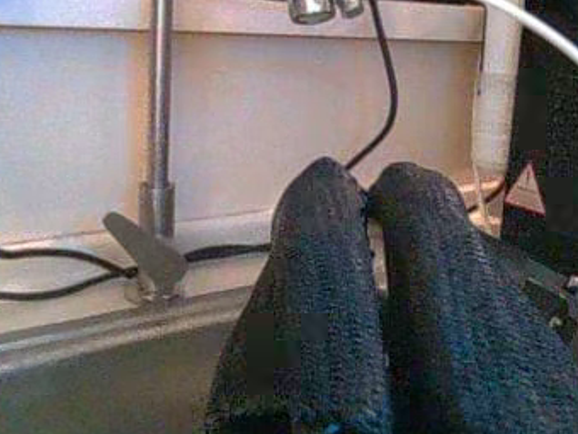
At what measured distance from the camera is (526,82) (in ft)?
1.890

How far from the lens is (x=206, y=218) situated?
605 millimetres

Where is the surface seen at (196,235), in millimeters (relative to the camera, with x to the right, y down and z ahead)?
(-79, 16, 598)

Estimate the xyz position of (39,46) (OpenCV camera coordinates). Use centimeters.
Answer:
(-17.9, -12.2, 48.9)

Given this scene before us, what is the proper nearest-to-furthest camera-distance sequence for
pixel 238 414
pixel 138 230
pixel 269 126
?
pixel 238 414, pixel 138 230, pixel 269 126

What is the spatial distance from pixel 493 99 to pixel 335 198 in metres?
0.566

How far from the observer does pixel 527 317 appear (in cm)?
6.8

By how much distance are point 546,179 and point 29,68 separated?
0.415 meters

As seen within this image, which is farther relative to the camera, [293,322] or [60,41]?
[60,41]

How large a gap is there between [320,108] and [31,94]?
0.257m

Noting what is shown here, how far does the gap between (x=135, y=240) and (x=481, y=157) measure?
334 millimetres

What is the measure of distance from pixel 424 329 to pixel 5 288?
1.616 ft

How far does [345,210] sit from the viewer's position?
84 millimetres

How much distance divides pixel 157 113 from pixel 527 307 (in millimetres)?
442

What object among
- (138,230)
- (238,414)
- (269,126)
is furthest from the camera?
(269,126)

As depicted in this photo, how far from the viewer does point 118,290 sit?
53.5 centimetres

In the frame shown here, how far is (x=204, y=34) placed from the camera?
54.7 cm

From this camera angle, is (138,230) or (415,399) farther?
(138,230)

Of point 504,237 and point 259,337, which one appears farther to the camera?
point 504,237

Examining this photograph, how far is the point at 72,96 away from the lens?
512 millimetres

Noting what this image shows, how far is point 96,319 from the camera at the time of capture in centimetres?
50.0

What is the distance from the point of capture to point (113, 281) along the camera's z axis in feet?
1.781

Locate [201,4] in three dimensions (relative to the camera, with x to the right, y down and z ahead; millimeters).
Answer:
(-67, -163, 518)
